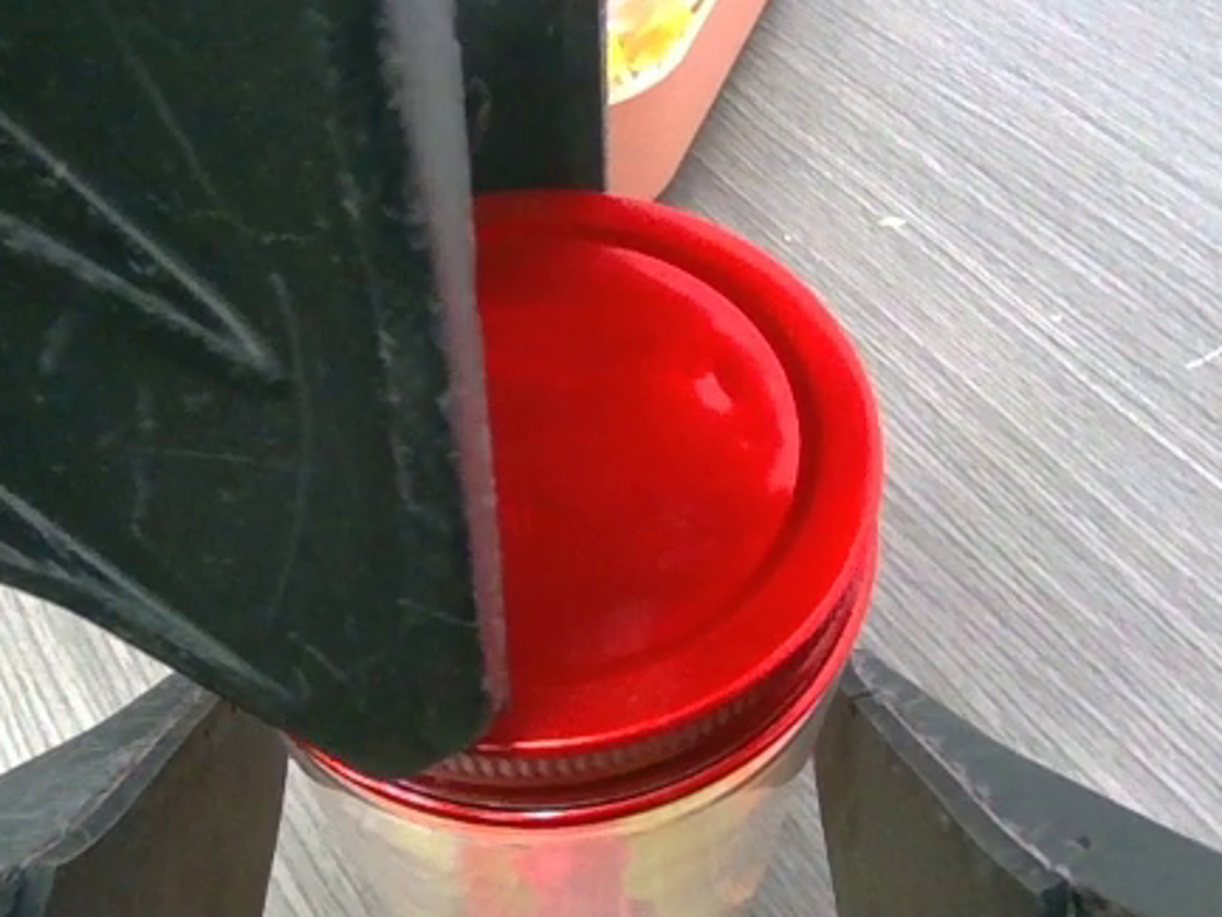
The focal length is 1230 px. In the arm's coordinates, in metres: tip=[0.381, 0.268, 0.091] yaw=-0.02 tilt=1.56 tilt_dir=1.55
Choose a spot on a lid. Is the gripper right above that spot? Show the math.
Lid: at (684, 427)
Going straight down, the gripper lands at: (549, 674)
Gap right in the picture: about 0.011 m
Gap up in the picture: about -0.006 m, after correcting for the viewing angle (in raw pixels, the point is above the landing spot)
Picture right, in the arm's axes = (cos(yaw), sin(yaw)) = (cos(-0.02), sin(-0.02)) = (1.000, -0.020)
Picture up, in the arm's axes = (-sin(yaw), cos(yaw)) = (0.020, 1.000)
Move = gap right * picture right + gap up * picture up = 0.011 * (1.000, -0.020) + (-0.006) * (0.020, 1.000) = (0.011, -0.006) m
Target = tip + move = (0.381, 0.268) + (0.011, -0.006) = (0.392, 0.262) m
Distance to move = sqrt(0.011^2 + (-0.006)^2) = 0.013 m
Lined up (within 0.02 m)? 0.013 < 0.02, so yes
